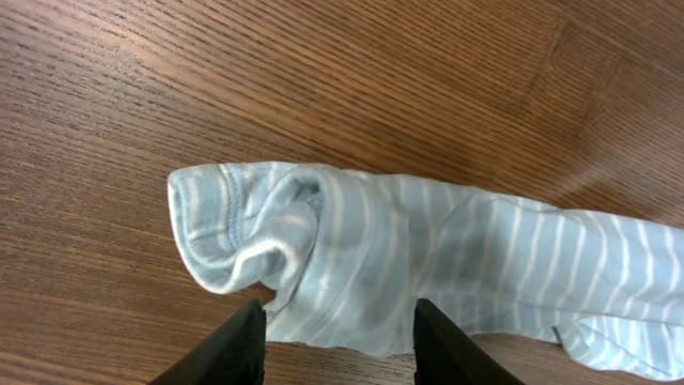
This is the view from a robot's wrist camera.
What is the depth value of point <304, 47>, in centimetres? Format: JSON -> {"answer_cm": 13.8}
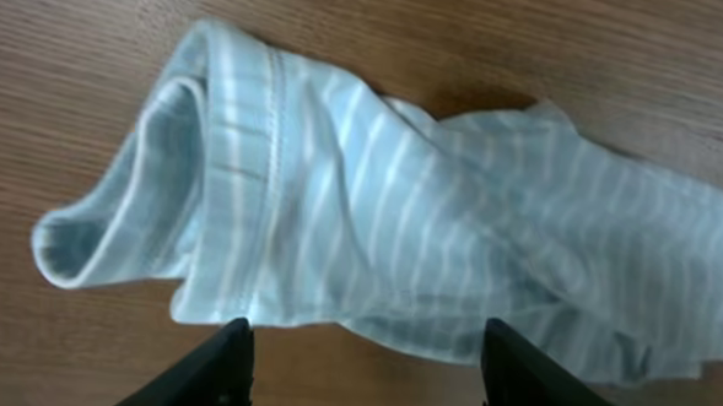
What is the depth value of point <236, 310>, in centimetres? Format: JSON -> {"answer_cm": 12.8}
